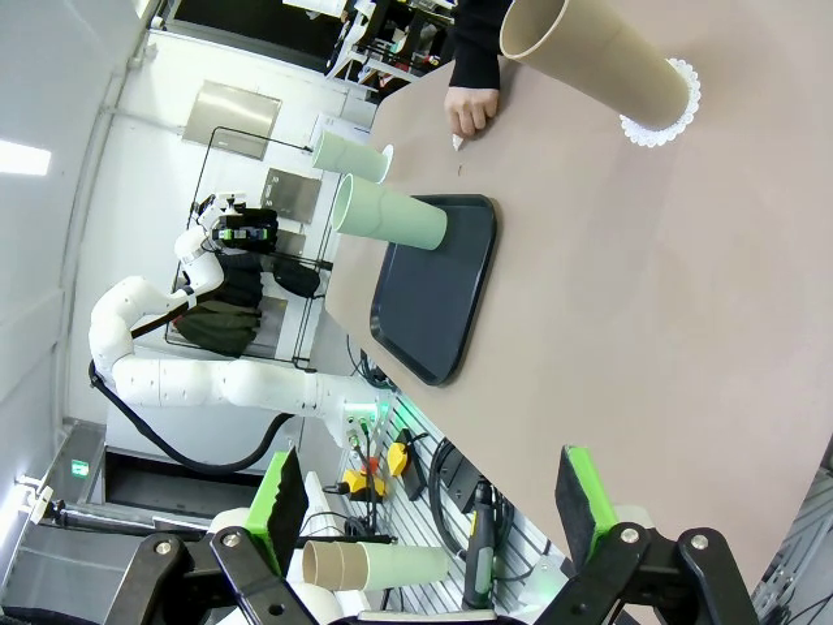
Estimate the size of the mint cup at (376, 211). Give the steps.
Physical size ≈ 17.3 cm
Opposite edges: (334, 201), (445, 228)
Size in pixels = √((445 − 334)² + (228 − 201)²) = 114 px
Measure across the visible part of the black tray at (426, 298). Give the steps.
Physical size ≈ 26.4 cm
Opposite edges: (406, 367), (455, 195)
Size in pixels = √((455 − 406)² + (367 − 195)²) = 179 px
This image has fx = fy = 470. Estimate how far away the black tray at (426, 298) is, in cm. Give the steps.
Distance = focal length × physical size / size in pixels = 470 × 26.4 / 179 = 69.3 cm
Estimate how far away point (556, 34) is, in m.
0.270
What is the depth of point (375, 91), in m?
3.327
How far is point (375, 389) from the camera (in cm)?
113.5
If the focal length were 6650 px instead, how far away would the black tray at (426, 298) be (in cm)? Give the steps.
Distance = focal length × physical size / size in pixels = 6650 × 26.4 / 179 = 980.8 cm
